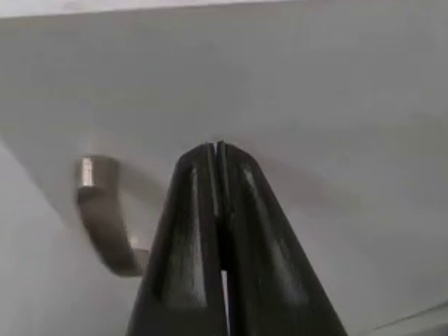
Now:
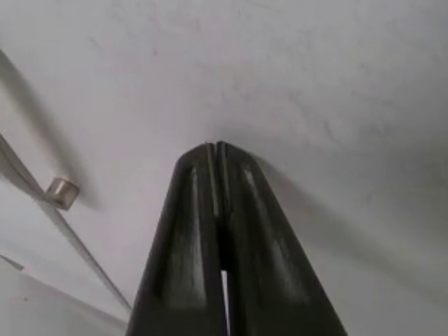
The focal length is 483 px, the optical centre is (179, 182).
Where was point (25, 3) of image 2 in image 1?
out of view
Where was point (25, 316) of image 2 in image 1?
[70, 246]
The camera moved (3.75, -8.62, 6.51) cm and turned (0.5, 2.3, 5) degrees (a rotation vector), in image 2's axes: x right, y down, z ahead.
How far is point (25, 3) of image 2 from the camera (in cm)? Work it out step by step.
Same point in image 1: out of view, so can't triangulate
Depth by eye ≈ 18.0 cm
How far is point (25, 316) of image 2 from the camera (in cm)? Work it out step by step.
Same point in image 1: (70, 246)
Lens distortion: small
Corrected for the turn = (70, 246) rotated by (-0.5, -2.3, -5) degrees = (56, 261)
Parallax in y = 261 - 316 = -55 px
Pixels from centre = 261 - 182 = 79 px
Depth = (focal length · move down - pixels from centre · move ahead) / parallax = (483 · (-8.62) - 79 · 6.51) / (-55) = (-4163.46 - 514.29) / (-55) = -4677.75 / (-55) = 85.0 cm
